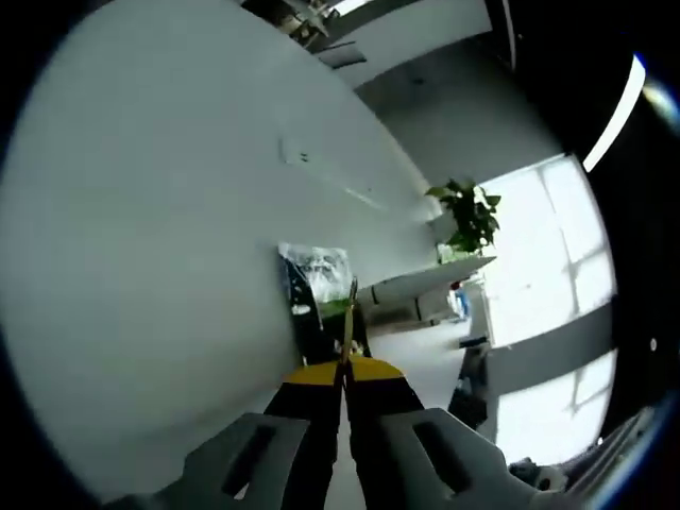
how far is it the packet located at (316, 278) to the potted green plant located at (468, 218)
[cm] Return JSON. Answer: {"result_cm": 89.7}
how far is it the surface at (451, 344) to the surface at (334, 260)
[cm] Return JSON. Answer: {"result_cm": 64.7}
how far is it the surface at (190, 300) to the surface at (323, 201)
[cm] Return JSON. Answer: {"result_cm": 21.6}
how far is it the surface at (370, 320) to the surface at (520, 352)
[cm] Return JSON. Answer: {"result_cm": 255.2}
